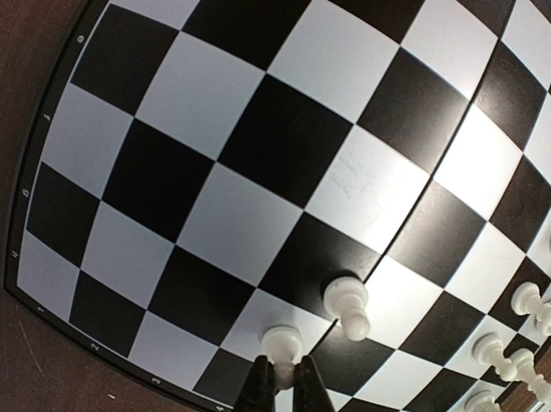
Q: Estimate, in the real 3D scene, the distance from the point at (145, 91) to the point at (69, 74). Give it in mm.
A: 34 mm or so.
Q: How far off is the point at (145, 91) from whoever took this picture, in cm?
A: It's about 8.8 cm away.
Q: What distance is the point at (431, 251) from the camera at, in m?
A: I'd say 0.100 m.
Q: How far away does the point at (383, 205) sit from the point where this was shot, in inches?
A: Estimated at 3.8 in.
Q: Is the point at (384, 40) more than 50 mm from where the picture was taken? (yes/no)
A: yes
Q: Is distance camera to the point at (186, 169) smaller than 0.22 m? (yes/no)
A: yes
